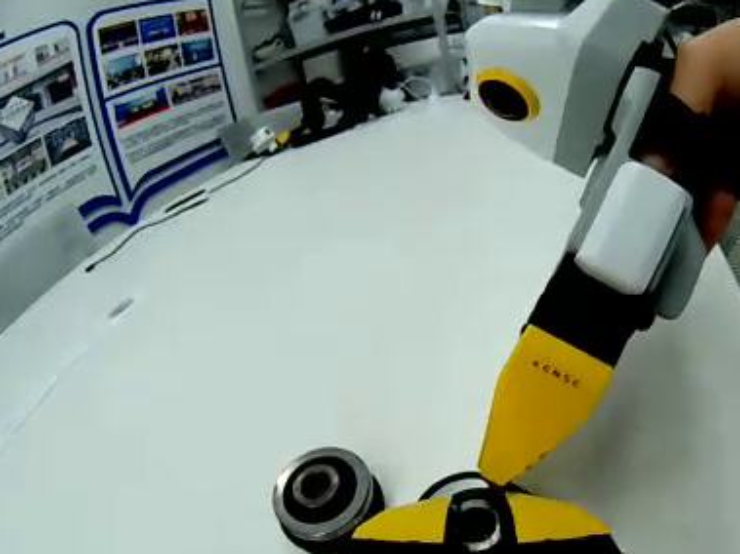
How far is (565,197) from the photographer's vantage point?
35.2 centimetres

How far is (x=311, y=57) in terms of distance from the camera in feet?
9.28

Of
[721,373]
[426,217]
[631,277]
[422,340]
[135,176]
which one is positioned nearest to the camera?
[631,277]

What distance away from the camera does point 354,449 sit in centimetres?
17.7

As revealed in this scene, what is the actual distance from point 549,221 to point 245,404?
0.27 m

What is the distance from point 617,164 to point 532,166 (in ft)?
1.31

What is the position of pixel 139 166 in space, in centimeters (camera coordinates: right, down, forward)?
(-131.8, -61.2, 200.7)

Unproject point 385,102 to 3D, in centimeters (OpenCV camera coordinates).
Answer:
(3.0, -60.7, 136.0)

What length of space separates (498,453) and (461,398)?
8.2 cm

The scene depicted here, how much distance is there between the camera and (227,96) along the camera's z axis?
2.40 metres

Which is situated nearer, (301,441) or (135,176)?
(301,441)

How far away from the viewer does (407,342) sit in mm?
235

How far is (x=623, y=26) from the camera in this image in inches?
3.99

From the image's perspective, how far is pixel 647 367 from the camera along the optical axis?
0.16 metres

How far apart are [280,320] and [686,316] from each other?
26.7cm

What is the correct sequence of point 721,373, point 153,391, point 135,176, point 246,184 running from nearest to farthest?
point 721,373 → point 153,391 → point 246,184 → point 135,176

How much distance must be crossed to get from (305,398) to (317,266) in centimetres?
16.5

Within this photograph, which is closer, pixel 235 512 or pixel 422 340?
pixel 235 512

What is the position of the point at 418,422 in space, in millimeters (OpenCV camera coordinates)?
(21, 66, 180)

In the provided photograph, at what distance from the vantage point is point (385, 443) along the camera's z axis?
17.5cm

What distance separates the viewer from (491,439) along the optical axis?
0.10 meters

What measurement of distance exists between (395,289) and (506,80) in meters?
0.18

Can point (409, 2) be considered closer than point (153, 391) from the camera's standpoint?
No
